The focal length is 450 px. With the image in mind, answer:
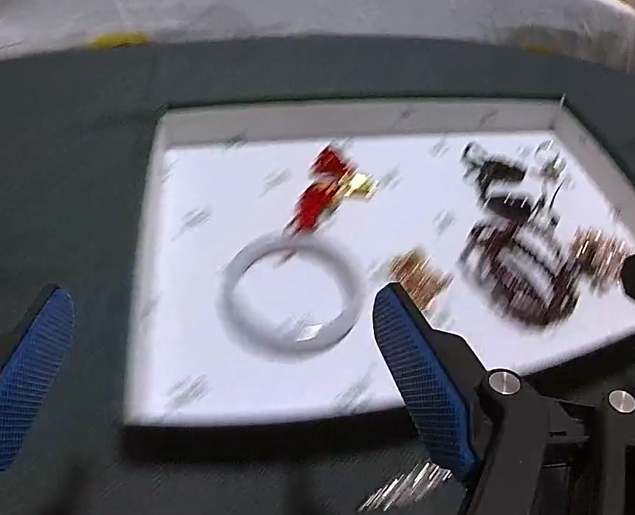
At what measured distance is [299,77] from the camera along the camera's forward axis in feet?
1.335

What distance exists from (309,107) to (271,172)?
0.175ft

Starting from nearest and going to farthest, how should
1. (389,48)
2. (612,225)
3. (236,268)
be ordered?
(236,268), (612,225), (389,48)

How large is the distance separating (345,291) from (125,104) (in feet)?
0.859

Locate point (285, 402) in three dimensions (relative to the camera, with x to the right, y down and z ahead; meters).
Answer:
(-0.012, 0.064, 0.192)

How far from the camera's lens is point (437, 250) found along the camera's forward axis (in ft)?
0.845

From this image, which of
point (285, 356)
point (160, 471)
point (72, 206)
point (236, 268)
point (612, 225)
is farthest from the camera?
point (612, 225)

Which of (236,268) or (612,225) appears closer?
(236,268)

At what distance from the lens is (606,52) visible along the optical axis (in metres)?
0.565

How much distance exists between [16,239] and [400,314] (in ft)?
0.760

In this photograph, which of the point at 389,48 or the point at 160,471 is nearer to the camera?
the point at 160,471

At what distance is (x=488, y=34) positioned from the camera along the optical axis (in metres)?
0.521

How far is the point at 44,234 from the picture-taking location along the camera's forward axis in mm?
234

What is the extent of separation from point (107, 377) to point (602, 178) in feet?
1.165

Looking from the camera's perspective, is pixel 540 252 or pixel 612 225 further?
pixel 612 225

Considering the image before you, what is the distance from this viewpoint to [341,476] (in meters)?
0.175

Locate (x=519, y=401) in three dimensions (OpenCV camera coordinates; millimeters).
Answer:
(40, 29, 80)

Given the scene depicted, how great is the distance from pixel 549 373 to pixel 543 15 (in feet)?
1.777

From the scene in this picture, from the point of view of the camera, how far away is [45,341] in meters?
0.092

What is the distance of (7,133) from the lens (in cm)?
29.4

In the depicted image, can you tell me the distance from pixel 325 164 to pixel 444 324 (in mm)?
124

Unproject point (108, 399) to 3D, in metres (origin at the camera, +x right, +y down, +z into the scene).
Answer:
(-0.089, 0.067, 0.181)

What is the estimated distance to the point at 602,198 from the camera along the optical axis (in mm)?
302
